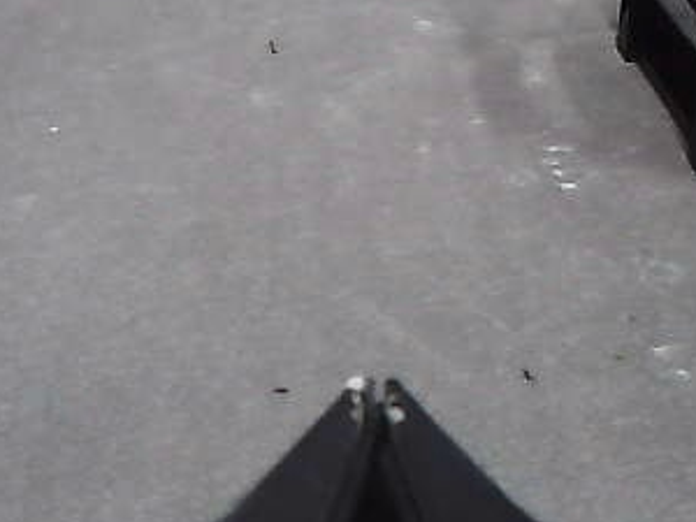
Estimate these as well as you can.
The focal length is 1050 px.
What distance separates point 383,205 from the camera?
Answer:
~38.9 centimeters
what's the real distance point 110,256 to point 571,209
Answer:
~16.6 centimeters
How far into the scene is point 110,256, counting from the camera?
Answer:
~37.3 centimeters
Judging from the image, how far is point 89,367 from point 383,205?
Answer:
~12.4 centimeters
